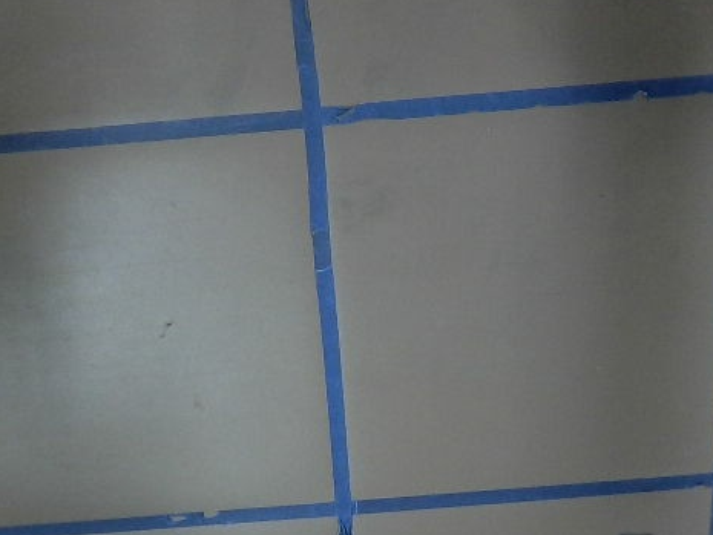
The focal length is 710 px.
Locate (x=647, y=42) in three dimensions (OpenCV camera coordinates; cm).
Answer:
(15.3, -11.9, 38.4)

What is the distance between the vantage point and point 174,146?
38.9 centimetres

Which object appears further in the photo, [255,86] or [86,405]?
[86,405]

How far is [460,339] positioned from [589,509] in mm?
145

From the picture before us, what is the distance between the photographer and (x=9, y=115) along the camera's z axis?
383 mm

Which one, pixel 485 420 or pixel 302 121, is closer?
pixel 302 121

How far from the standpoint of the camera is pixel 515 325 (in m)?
0.42

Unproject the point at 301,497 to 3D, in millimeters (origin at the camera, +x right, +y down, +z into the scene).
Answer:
(-35, 145, 443)

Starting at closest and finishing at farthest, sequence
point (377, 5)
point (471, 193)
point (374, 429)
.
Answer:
point (377, 5)
point (471, 193)
point (374, 429)

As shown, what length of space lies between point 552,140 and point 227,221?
0.605ft

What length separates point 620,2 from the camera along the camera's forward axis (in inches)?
14.92

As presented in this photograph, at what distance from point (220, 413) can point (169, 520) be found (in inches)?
3.26

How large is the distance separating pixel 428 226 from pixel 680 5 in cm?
17.2

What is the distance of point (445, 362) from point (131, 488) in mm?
211

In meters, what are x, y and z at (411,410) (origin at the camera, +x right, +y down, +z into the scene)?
(0.034, 0.087, 0.431)

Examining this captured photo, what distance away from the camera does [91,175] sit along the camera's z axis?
39.2 cm

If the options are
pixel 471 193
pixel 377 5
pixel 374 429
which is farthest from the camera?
pixel 374 429

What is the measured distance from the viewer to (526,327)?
42.0cm

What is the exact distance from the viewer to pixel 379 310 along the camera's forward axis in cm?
41.5

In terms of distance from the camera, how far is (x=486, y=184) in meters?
0.40

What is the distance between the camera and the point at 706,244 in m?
0.41

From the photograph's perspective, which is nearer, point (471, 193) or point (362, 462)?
point (471, 193)

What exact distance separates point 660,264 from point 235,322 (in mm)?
247
